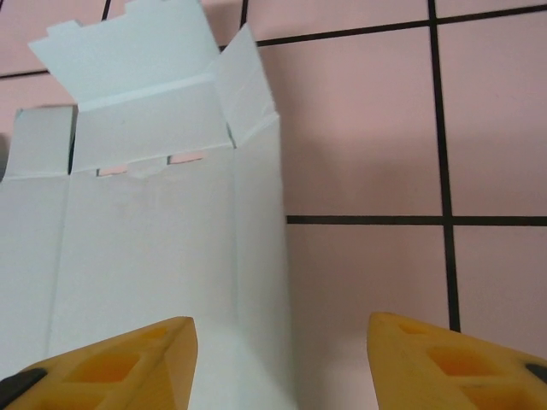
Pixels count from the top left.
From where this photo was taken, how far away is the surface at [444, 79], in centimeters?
15.5 cm
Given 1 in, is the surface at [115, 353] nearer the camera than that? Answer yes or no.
No
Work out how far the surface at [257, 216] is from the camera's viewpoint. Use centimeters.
16.0 cm
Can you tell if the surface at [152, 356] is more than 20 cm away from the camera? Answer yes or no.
No
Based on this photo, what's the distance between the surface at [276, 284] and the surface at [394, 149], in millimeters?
81 mm
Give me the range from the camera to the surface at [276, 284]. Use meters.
0.149 m
